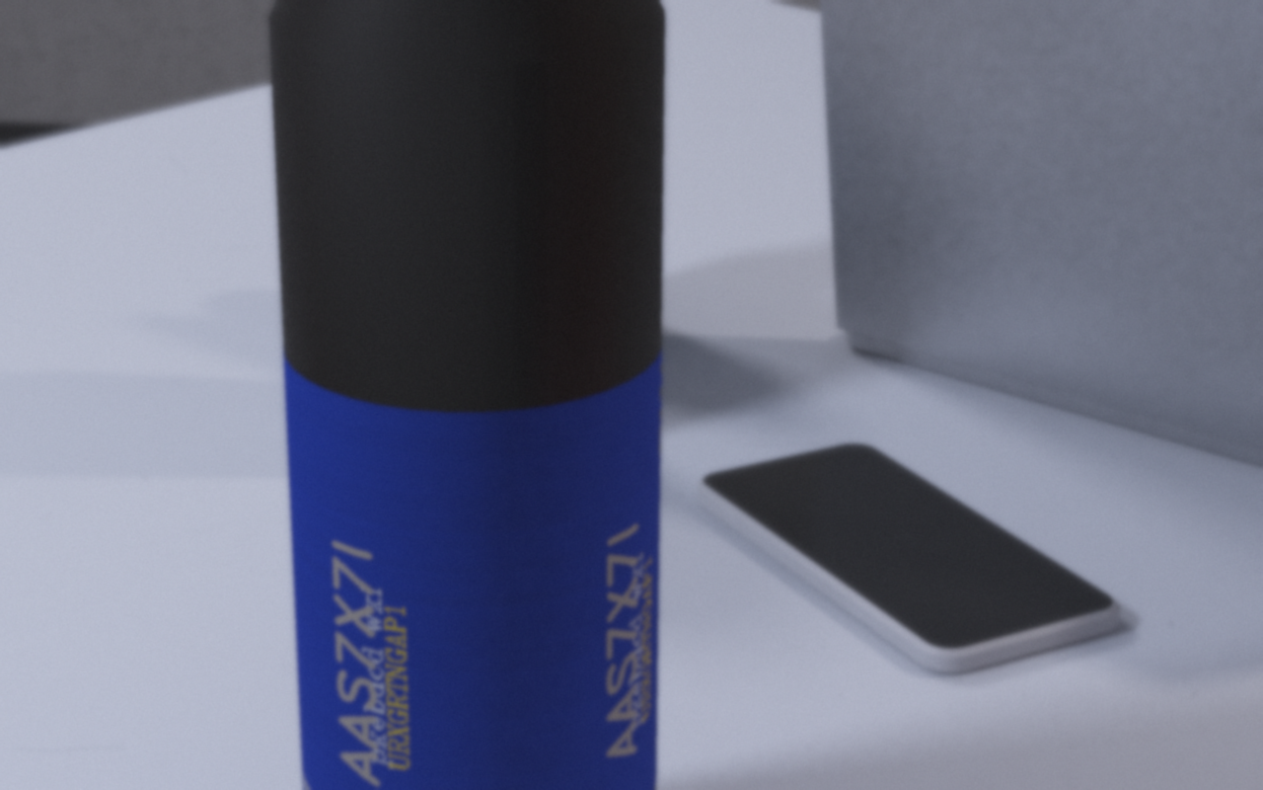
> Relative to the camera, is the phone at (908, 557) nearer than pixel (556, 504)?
no
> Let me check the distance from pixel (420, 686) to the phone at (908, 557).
283 millimeters
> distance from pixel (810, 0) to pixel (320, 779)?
3784 millimeters
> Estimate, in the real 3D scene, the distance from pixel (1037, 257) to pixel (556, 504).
414 millimeters
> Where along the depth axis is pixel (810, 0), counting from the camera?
4326 millimeters
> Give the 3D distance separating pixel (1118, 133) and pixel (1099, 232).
40 millimeters
